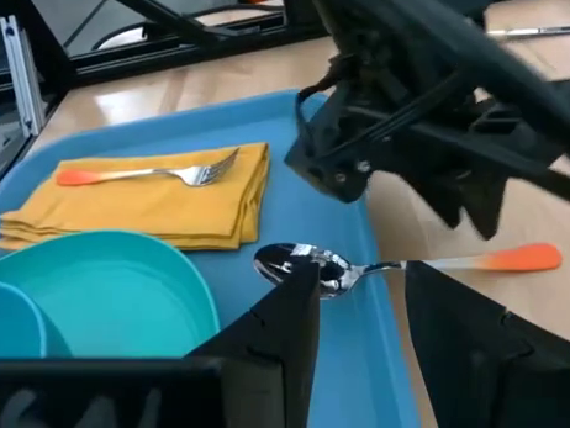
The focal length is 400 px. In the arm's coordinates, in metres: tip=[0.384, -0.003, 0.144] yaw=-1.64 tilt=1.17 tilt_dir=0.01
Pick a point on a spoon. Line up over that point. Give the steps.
Spoon: pixel (338, 275)
Spot straight below the gripper: below the picture
Gap right in the picture ~ -0.020 m
Gap up in the picture ~ 0.082 m
Picture right, in the arm's axes = (cos(yaw), sin(yaw)) = (cos(-1.64), sin(-1.64)) = (-0.069, -0.998)
Picture up, in the arm's axes = (-sin(yaw), cos(yaw)) = (0.998, -0.069)
Move = gap right * picture right + gap up * picture up = -0.020 * (-0.069, -0.998) + 0.082 * (0.998, -0.069) = (0.083, 0.014) m
New position = tip + move = (0.384, -0.003) + (0.083, 0.014) = (0.467, 0.011) m
Distance to move = sqrt(0.083**2 + 0.014**2) = 0.084 m
Already lined up (within 0.02 m)? 0.084 >= 0.02, so no
